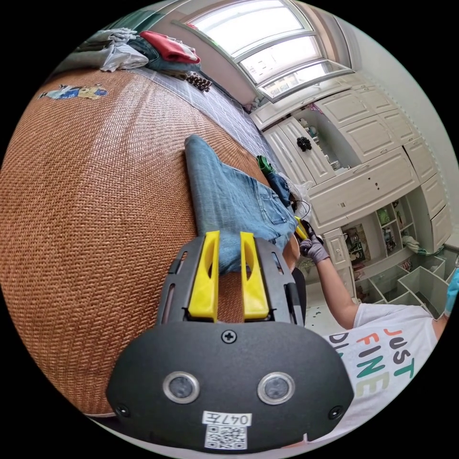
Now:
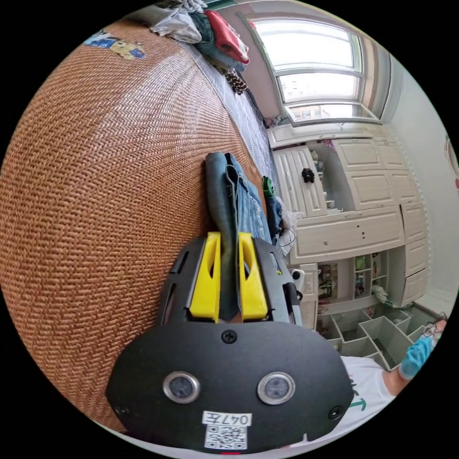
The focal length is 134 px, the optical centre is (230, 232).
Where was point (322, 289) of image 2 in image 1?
[354, 254]
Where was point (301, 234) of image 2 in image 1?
[316, 203]
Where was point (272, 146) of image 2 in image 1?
[260, 128]
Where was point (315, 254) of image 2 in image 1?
[336, 219]
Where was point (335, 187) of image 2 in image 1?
[335, 147]
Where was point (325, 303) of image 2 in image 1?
[360, 268]
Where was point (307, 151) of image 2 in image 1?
[295, 121]
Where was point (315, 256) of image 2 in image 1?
[336, 221]
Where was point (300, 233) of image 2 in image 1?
[314, 201]
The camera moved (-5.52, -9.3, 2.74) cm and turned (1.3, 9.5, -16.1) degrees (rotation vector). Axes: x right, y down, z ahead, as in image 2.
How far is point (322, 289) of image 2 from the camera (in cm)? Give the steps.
Same point in image 1: (354, 254)
Lens distortion: too large to triangulate
Estimated depth ≈ 221.5 cm
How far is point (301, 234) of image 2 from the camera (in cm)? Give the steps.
Same point in image 1: (316, 203)
Lens distortion: too large to triangulate
Estimated depth ≈ 184.7 cm
